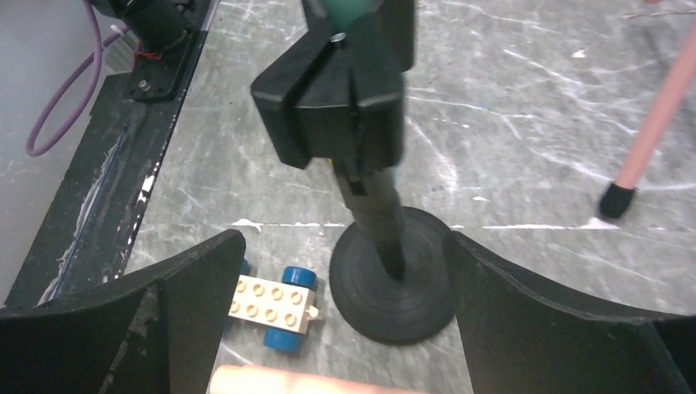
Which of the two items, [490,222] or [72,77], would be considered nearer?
[490,222]

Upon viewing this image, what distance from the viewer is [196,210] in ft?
1.166

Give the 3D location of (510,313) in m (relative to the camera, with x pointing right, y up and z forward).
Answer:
(0.037, -0.028, 0.085)

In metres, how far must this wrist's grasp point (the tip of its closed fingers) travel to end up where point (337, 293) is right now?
0.149

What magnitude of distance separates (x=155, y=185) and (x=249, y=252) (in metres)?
0.144

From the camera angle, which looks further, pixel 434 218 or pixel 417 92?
pixel 417 92

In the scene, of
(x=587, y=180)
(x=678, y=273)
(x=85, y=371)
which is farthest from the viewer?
(x=587, y=180)

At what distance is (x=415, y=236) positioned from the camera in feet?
0.965

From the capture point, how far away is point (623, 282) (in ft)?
0.839

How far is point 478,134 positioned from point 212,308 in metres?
0.283

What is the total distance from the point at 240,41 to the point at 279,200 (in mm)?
243

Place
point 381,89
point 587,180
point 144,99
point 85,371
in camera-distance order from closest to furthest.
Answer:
point 85,371 → point 381,89 → point 587,180 → point 144,99

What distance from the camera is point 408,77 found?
0.375 metres

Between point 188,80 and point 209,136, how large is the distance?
100 millimetres

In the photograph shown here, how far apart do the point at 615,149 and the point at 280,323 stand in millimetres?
309

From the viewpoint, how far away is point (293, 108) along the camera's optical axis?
0.298 feet

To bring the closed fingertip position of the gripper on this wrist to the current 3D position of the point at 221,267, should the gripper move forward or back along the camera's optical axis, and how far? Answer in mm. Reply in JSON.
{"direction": "back", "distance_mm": 23}

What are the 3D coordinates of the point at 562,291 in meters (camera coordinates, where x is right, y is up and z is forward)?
(0.049, -0.023, 0.083)

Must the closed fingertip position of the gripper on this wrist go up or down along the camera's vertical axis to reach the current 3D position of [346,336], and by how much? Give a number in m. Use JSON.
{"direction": "down", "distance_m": 0.092}

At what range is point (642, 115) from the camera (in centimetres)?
30.7

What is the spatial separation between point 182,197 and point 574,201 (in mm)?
365

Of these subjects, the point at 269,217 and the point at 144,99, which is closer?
the point at 269,217

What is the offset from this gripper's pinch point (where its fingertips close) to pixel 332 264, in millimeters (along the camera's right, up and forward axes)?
(-12, -39, 150)

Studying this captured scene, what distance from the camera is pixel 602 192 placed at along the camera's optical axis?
0.938ft

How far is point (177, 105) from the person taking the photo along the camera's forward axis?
42.3cm

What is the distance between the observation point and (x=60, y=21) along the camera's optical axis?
1.809 ft

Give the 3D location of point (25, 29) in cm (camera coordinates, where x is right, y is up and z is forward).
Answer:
(-52.2, 26.2, 56.0)
